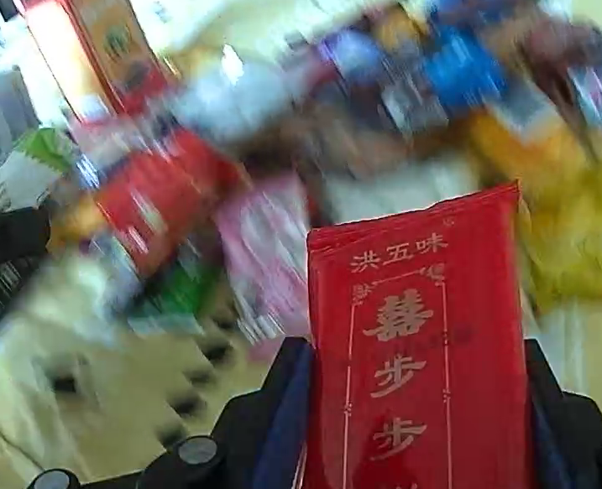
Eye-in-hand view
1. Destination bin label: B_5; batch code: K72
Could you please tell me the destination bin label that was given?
Bin B_5
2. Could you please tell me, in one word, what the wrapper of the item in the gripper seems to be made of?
Plastic
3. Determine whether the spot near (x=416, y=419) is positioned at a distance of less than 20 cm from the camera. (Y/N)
Y
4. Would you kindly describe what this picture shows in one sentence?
A gripper holds a red packet with Chinese writing above a pale yellow surface, with many colourful packets blurred in the background.
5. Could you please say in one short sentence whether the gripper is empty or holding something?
The gripper is holding something.
